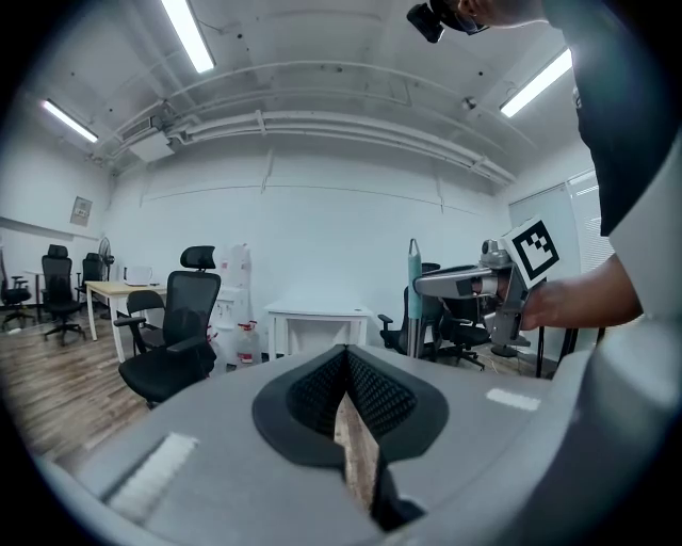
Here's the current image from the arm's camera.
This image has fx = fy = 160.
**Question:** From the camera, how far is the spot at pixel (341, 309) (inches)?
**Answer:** About 52.4 in

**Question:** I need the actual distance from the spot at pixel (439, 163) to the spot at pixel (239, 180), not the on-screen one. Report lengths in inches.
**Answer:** About 114.3 in

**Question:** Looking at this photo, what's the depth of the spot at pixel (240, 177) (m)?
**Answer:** About 1.706 m

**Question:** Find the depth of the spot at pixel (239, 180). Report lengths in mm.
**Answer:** About 1703 mm

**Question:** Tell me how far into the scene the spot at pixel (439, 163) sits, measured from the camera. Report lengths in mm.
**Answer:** About 2010 mm

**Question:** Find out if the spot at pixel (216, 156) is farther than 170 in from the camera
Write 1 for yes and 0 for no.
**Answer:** 0

